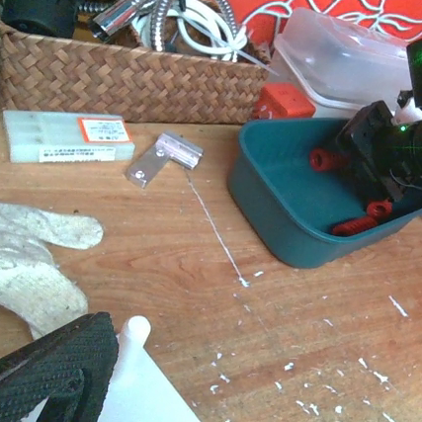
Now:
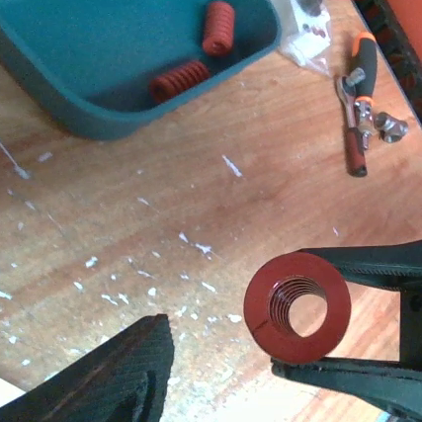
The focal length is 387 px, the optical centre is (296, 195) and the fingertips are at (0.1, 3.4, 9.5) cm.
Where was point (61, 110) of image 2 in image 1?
[278, 236]
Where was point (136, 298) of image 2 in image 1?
[325, 412]
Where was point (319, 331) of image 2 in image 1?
out of view
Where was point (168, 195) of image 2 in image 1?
[347, 321]
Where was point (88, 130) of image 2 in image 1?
[292, 256]
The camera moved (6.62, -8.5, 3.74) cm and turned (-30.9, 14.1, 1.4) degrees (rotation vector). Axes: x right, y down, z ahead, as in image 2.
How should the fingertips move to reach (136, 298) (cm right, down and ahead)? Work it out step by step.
Same point in image 1: (325, 412)
Lens distortion: small
Corrected for the turn = (325, 412) rotated by (30.9, -14.1, -1.4) degrees = (232, 185)
Parallax in y = 185 - 298 = -113 px
Pixels from centre = 185 - 195 = -10 px
Depth = (focal length * move down - pixels from centre * move ahead) / parallax = (387 * (-8.5) - (-10) * 3.74) / (-113) = (-3289.5 - (-37.4)) / (-113) = -3252.1 / (-113) = 28.8 cm
Right of the camera: about -12.0 cm
Down from the camera: about 7.8 cm
Offset = (right, down, depth) - fingertips = (-12.0, 7.8, 28.8) - (0.1, 3.4, 9.5) = (-12.1, 4.4, 19.3) cm
Between the fingers? no
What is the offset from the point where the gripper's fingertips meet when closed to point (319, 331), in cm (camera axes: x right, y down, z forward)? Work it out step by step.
Same point in image 1: out of view, so can't triangulate
Depth: about 10.6 cm
Right of the camera = (x - centre x) * depth / focal length = (319 - 296) * 10.6 / 387 = 0.6 cm
Down from the camera = (y - centre y) * depth / focal length = (331 - 195) * 10.6 / 387 = 3.7 cm
Offset = (right, down, depth) - fingertips = (0.6, 3.7, 10.6) - (0.1, 3.4, 9.5) = (0.5, 0.3, 1.1) cm
Between the fingers? maybe
